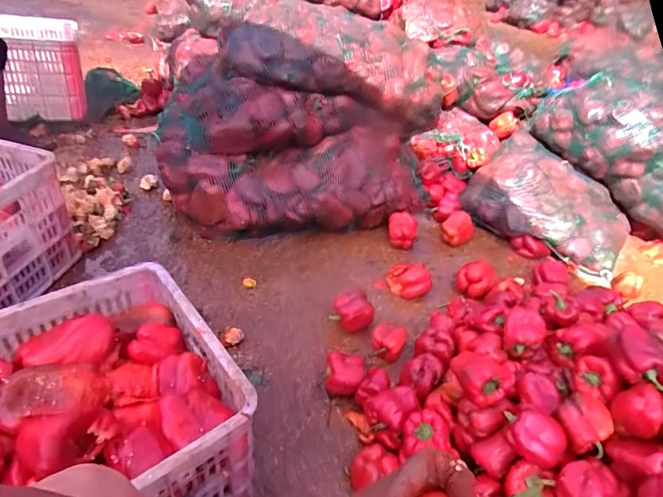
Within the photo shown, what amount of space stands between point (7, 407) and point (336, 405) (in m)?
0.568

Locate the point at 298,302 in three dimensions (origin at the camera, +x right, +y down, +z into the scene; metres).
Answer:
(-0.088, 0.142, 1.202)

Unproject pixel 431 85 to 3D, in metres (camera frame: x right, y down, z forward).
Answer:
(0.345, -0.562, 1.575)

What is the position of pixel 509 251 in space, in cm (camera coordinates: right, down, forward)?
(56.9, 0.9, 146.2)

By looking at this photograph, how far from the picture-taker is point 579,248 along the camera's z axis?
1359mm

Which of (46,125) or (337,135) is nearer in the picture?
(337,135)

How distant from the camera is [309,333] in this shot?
1078mm

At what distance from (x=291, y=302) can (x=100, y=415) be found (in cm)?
62.1

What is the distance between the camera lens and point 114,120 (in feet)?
6.635

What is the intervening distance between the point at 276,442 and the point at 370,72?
1.106 meters

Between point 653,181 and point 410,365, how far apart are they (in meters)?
1.031

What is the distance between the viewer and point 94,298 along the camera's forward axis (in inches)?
29.10

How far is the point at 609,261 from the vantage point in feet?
4.475

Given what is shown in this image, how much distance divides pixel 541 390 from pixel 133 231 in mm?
1145

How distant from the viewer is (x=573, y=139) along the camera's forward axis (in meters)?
1.489

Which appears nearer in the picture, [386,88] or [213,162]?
[213,162]

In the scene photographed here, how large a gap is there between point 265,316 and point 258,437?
0.316 meters

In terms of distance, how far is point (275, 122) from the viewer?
129.9 cm

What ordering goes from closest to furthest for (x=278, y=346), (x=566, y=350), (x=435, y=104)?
(x=566, y=350), (x=278, y=346), (x=435, y=104)

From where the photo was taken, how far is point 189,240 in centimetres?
135.7

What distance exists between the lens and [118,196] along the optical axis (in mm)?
1425

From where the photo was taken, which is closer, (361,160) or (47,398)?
(47,398)

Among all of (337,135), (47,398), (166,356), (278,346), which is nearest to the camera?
(47,398)
